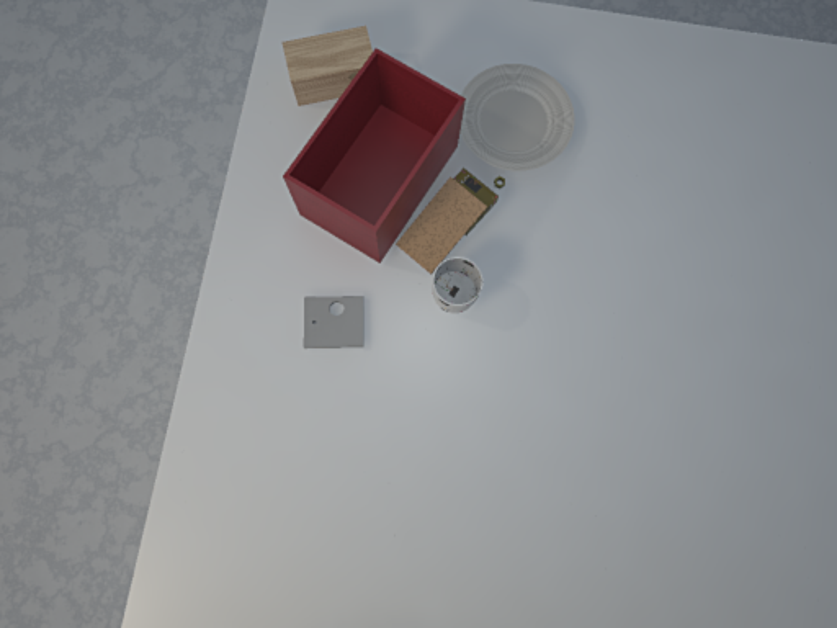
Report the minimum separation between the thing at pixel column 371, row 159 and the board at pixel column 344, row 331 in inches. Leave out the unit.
2.3

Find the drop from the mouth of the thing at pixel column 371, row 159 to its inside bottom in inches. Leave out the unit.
5.2

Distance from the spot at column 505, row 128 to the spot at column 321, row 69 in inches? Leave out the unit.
11.8

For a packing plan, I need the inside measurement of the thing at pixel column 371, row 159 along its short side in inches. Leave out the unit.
5.3

